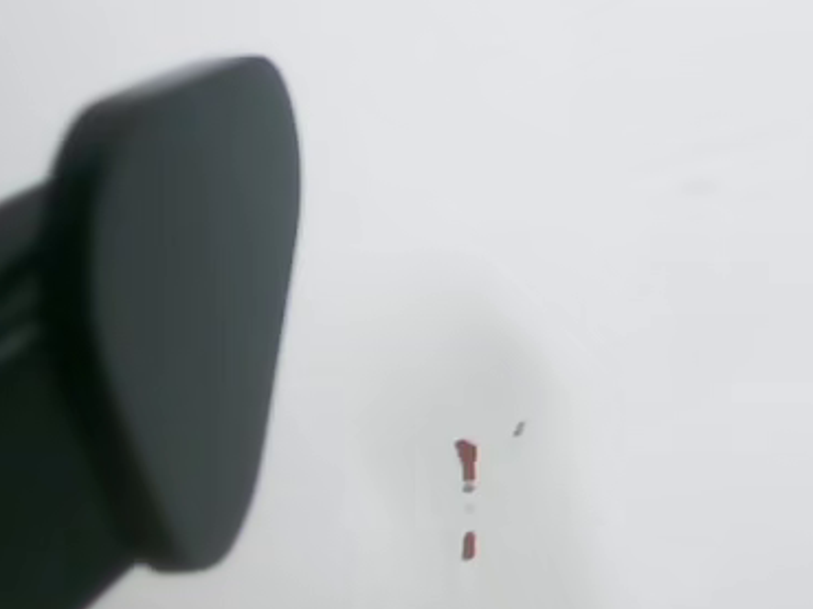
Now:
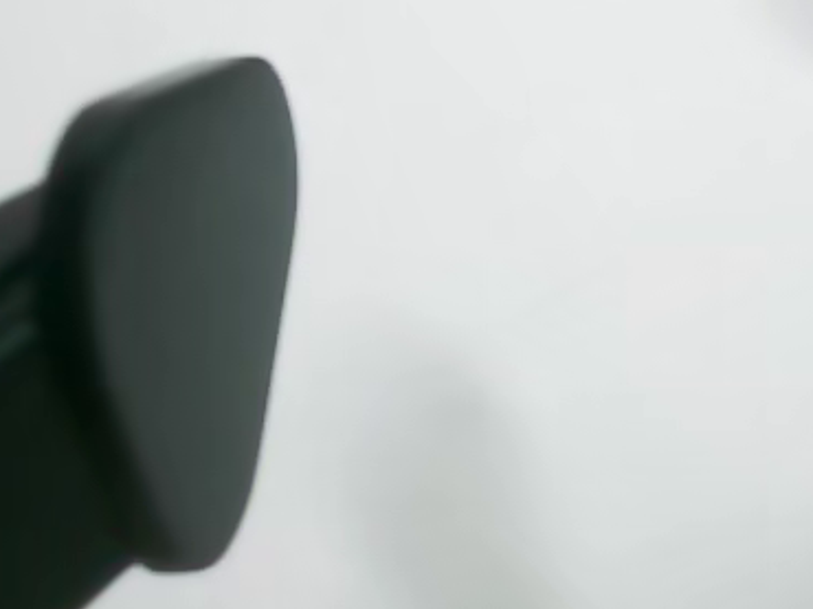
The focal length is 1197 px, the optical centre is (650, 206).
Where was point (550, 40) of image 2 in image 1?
out of view
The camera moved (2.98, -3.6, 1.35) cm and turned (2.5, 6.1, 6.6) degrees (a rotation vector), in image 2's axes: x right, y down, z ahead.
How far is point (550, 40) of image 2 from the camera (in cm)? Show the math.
Same point in image 1: out of view, so can't triangulate
Depth ~ 30.0 cm
